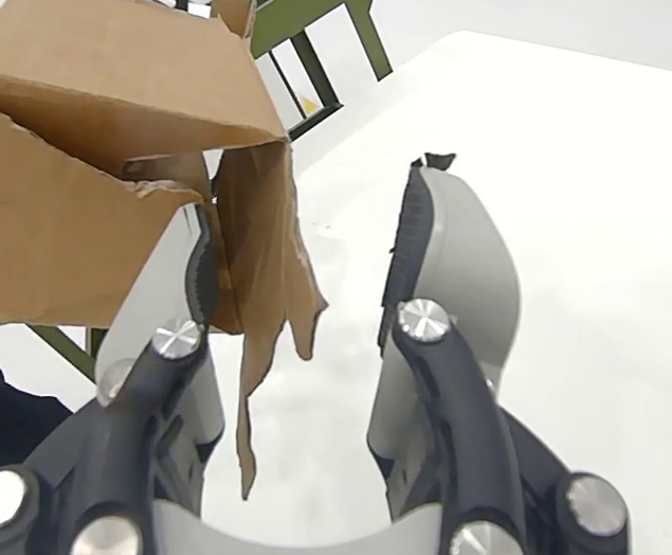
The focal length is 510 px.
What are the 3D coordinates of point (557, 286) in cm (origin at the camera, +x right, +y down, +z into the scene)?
(15.8, 0.7, 37.9)

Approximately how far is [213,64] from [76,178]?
5.8 centimetres

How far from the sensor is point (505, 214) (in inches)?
17.59

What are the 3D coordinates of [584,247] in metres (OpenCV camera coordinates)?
(0.185, -0.022, 0.389)

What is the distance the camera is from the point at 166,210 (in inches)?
5.41

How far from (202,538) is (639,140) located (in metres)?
0.477

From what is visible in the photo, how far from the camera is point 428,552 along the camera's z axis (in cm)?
6.7

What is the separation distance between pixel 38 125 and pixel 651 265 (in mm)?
376

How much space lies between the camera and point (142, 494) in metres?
0.068

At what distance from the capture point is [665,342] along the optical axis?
1.052 feet

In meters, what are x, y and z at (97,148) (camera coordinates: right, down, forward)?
(-0.064, -0.033, 0.128)

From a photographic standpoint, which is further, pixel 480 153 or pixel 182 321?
pixel 480 153

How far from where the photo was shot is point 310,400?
0.419 meters

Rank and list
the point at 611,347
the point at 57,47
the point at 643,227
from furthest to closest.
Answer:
1. the point at 643,227
2. the point at 611,347
3. the point at 57,47

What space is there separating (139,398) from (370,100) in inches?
26.59

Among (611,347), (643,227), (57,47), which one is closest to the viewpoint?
(57,47)

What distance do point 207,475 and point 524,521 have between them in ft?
1.288

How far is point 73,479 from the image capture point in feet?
0.238

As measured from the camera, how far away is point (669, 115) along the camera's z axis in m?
0.428

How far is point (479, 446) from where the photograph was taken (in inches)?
2.86

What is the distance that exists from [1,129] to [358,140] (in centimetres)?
55.4

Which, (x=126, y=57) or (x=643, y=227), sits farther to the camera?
(x=643, y=227)

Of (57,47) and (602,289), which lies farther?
(602,289)
